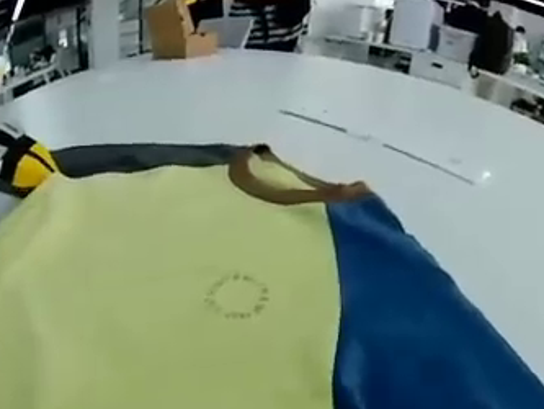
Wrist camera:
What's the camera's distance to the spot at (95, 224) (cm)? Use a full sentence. The range from the camera to the spot at (95, 224) is 23.9 centimeters.
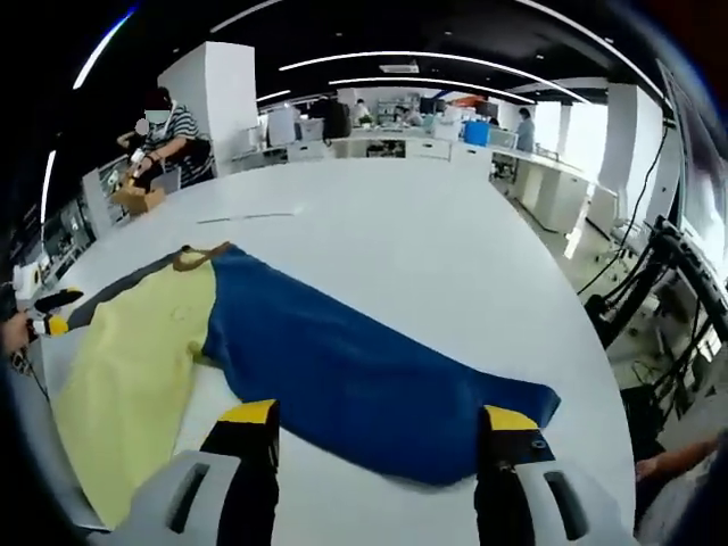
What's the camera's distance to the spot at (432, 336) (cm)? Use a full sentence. The range from the camera to the spot at (432, 336) is 19.8 centimeters.
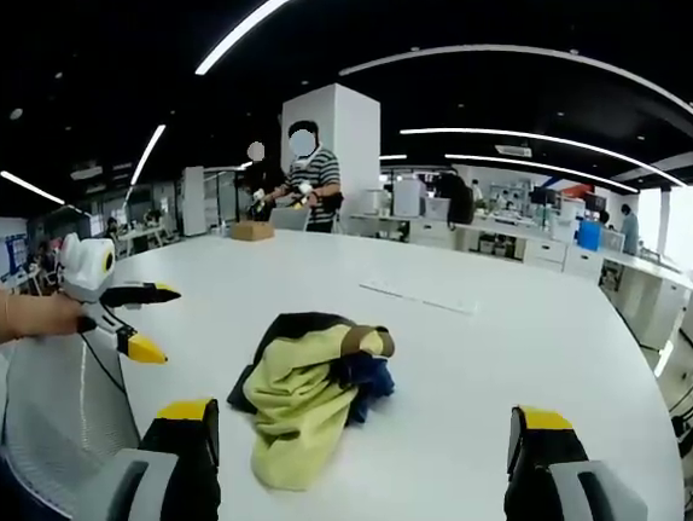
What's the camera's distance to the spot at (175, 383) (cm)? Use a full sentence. The range from the camera to the spot at (175, 383) is 28.3 centimeters.
